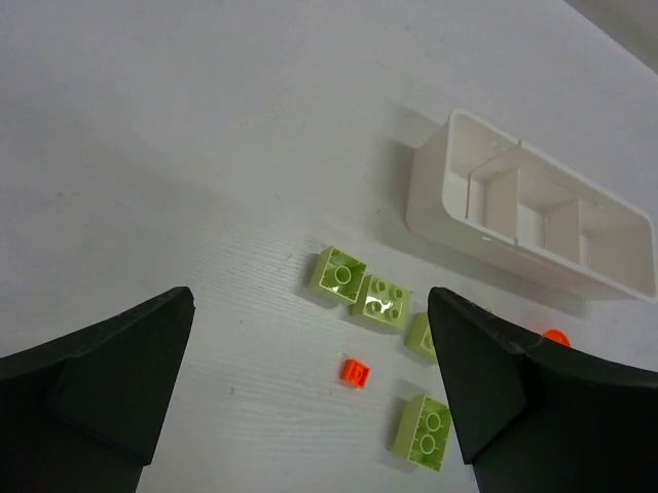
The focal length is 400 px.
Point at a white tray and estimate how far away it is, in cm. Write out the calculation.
Pixel: (489, 197)
Opposite edges: (512, 271), (565, 167)
Span in the image = √((565 − 512)² + (271 − 167)²) = 117 px
True span ≈ 10.6 cm
Distance from the camera = focal length × true span / span in the image = 400 × 10.6 / 117 = 36.2 cm
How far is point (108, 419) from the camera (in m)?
0.092
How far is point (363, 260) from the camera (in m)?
0.322
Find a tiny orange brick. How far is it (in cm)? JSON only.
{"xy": [355, 372], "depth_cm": 28.9}
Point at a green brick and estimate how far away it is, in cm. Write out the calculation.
Pixel: (336, 279)
Opposite edges: (315, 266), (361, 285)
Span in the image = √((361 − 315)² + (285 − 266)²) = 50 px
True span ≈ 3.6 cm
Distance from the camera = focal length × true span / span in the image = 400 × 3.6 / 50 = 28.8 cm
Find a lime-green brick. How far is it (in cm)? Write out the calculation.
Pixel: (422, 439)
Opposite edges: (415, 463), (434, 400)
Span in the image = √((434 − 415)² + (463 − 400)²) = 66 px
True span ≈ 4.6 cm
Distance from the camera = focal length × true span / span in the image = 400 × 4.6 / 66 = 27.9 cm
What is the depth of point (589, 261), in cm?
45.1
